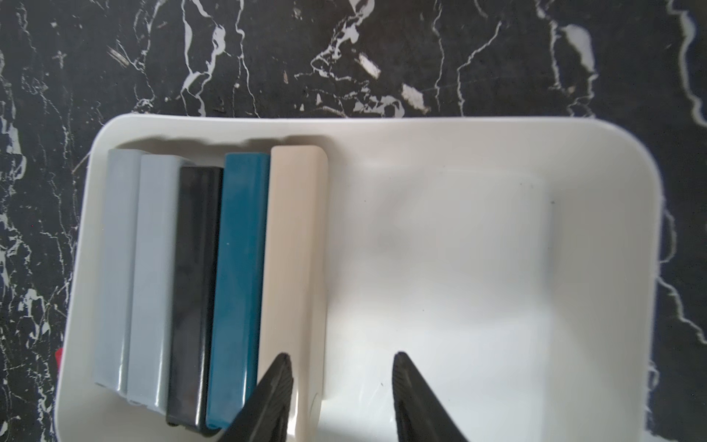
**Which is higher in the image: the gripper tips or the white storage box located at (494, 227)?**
the white storage box located at (494, 227)

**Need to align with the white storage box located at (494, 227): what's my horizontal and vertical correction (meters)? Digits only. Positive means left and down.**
[-0.079, -0.027]

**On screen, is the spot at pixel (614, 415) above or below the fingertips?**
below

